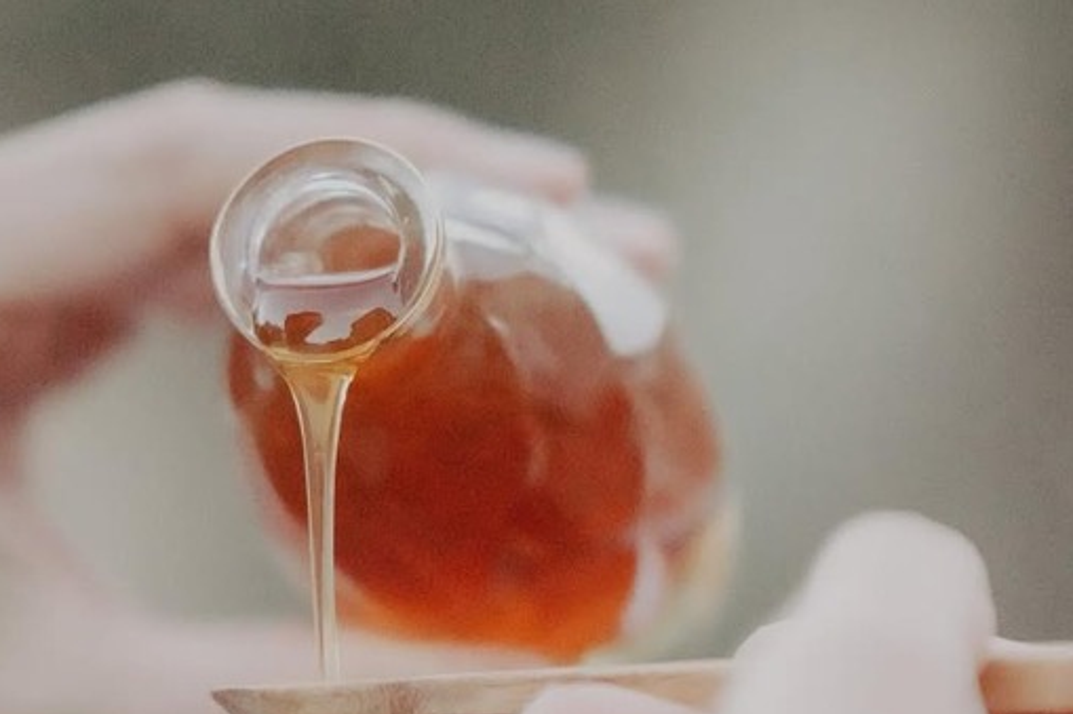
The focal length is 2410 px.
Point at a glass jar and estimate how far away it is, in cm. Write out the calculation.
Pixel: (473, 409)
Edges: (249, 177), (684, 632)
Apparent size = sqrt((684 - 249)**2 + (632 - 177)**2) = 629 px
Real size ~ 9.2 cm
Distance = focal length * real size / apparent size = 2410 * 9.2 / 629 = 35.2 cm
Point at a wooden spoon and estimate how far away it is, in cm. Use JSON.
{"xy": [422, 704], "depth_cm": 32.1}
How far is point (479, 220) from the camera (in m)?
0.357
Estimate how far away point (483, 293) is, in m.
0.347
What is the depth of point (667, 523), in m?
0.371
